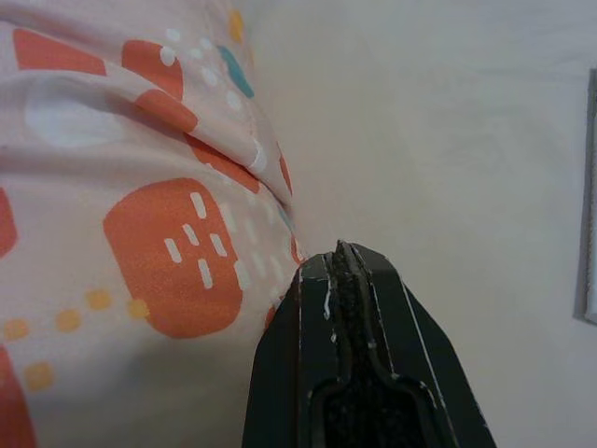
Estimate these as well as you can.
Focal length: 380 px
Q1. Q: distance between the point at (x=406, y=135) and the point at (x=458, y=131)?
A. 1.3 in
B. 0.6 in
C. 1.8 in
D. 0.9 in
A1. A. 1.3 in

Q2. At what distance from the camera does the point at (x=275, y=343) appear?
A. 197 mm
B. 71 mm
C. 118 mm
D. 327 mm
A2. B. 71 mm

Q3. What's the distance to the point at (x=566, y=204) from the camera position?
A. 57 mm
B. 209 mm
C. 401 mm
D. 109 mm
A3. B. 209 mm

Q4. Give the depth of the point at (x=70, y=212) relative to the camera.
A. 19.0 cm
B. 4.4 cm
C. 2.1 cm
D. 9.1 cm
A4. D. 9.1 cm

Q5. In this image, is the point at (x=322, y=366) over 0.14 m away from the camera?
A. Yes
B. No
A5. B. No

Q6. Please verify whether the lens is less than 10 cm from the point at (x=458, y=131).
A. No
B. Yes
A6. A. No

